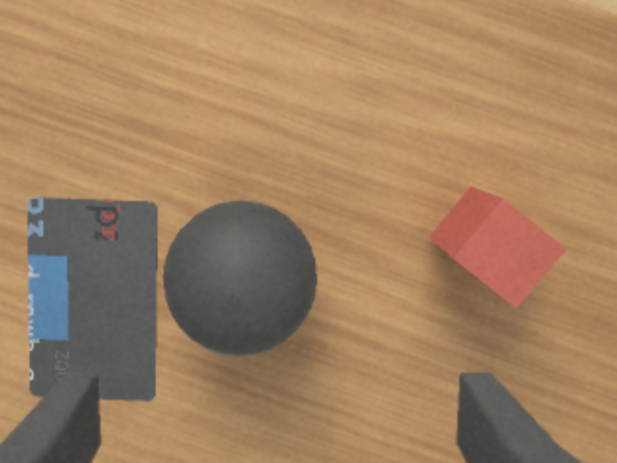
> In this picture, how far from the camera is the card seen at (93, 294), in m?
0.263
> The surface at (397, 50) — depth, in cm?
25.0
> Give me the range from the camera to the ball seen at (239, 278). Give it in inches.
8.1
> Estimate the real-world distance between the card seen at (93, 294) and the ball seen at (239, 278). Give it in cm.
8.9
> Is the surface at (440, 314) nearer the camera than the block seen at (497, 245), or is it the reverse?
block seen at (497, 245)
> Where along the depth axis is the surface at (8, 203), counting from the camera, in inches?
10.1
